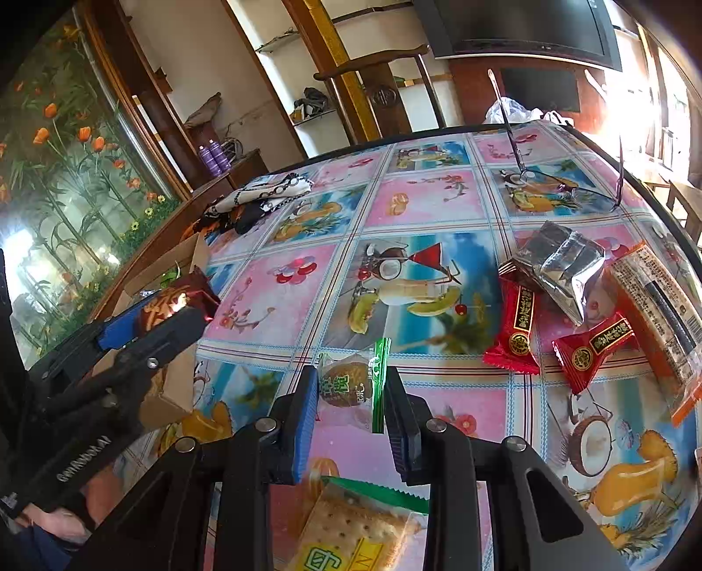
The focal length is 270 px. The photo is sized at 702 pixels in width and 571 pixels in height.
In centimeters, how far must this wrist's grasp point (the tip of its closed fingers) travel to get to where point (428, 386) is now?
5.1

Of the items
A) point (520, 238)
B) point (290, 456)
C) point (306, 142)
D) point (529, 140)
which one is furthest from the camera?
point (306, 142)

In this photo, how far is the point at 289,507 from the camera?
0.12 metres

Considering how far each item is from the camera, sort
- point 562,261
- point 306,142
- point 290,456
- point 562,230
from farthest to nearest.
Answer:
1. point 306,142
2. point 562,230
3. point 562,261
4. point 290,456

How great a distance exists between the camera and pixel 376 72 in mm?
731

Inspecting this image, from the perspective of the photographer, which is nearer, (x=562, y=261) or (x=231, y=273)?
(x=562, y=261)

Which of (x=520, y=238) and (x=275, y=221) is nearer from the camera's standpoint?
(x=520, y=238)

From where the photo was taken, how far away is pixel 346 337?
0.19 meters

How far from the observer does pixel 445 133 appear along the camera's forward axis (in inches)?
16.67

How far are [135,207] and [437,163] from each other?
1.36m

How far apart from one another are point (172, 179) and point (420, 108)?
4.529ft

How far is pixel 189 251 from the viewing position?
38.8cm

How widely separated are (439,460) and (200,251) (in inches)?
15.51

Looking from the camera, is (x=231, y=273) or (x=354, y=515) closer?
(x=354, y=515)

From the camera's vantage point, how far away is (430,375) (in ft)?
0.49

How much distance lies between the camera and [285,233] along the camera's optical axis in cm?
34.8

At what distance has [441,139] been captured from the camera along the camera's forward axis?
41.1 centimetres

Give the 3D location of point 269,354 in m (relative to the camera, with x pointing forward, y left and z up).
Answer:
(0.208, 0.062, -0.041)

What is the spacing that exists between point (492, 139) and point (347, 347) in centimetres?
43.1

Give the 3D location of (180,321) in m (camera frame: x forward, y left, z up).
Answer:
(0.115, 0.082, -0.009)

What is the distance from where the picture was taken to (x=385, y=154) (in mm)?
434

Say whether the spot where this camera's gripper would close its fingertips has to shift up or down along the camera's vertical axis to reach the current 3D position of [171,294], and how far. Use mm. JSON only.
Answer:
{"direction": "up", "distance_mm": 41}

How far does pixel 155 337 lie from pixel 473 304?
0.625 feet

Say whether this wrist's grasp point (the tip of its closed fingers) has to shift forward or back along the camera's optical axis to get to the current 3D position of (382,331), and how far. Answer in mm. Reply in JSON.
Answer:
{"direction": "forward", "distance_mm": 56}

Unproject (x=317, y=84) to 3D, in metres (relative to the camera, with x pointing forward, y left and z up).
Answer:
(1.103, 0.158, 1.189)

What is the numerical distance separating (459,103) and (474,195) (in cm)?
134.3

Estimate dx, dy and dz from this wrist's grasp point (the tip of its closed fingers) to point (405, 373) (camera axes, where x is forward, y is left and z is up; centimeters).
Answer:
(2.9, -3.5, -0.6)
